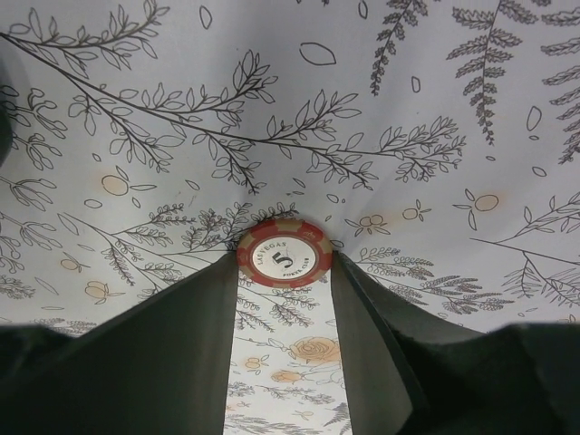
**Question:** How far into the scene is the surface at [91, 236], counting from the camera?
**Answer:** 14.2 centimeters

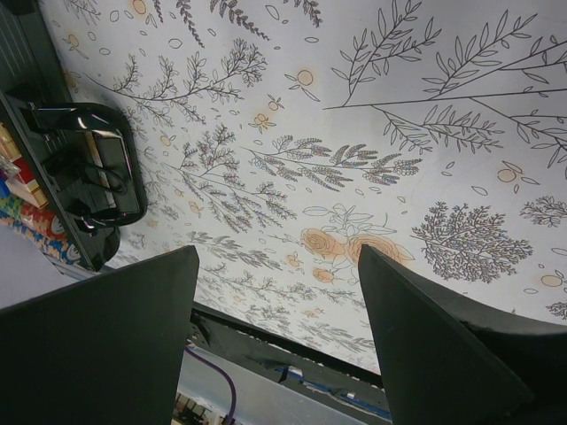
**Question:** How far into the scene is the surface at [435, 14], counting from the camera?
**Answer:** 13.3 centimeters

